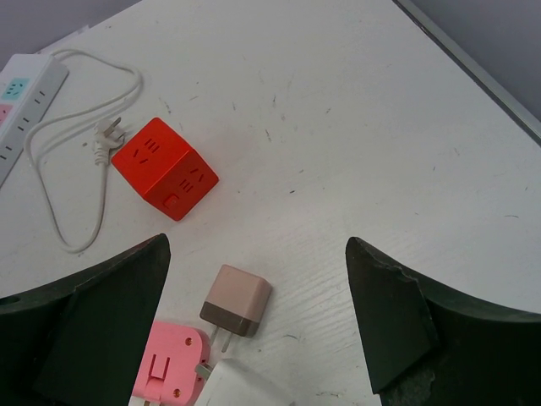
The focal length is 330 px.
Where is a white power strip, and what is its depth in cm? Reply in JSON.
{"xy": [32, 79], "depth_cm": 42.3}
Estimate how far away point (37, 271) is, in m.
0.338
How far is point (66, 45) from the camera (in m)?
0.490
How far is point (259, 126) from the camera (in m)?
0.338
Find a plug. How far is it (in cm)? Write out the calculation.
Location: (237, 298)
Edge pixels: (206, 299), (260, 323)
Span in the image = sqrt((260 - 206)^2 + (323 - 299)^2) = 59 px
Actual span ≈ 4.4 cm
Depth = focal length * actual span / span in the image = 330 * 4.4 / 59 = 24.6 cm
